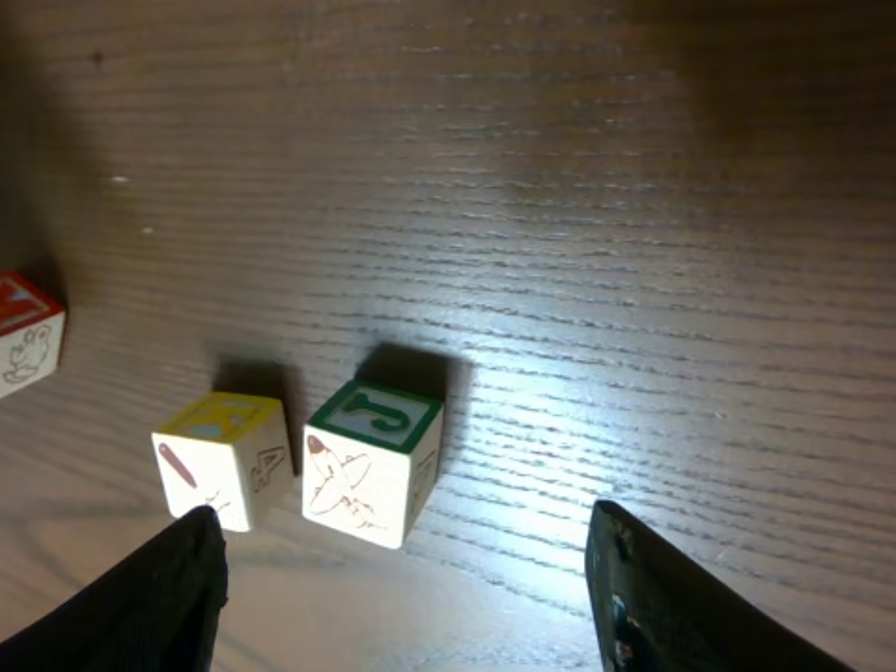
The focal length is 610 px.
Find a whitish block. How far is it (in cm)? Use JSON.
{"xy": [223, 450], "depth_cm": 17.0}
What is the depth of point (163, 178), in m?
0.182
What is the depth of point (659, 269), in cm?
13.7
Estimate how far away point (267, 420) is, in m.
0.184
